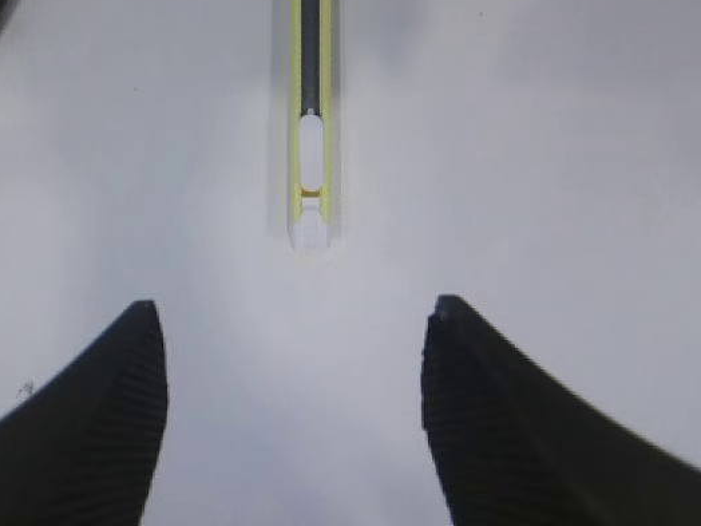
how far till the fingertips are even with the knife at pixel <307, 71>
A rough figure will do. Use a full sentence.
Along where the gripper points, the separation between its tips and the knife at pixel <307, 71> is 0.13 m.

Before grasping the knife at pixel <307, 71>, what lateral and vertical alignment move is needed? A rough figure will do. Use a full sentence.
Aligning the claw with the knife at pixel <307, 71> in the gripper frame takes 0.01 m right and 0.01 m up.

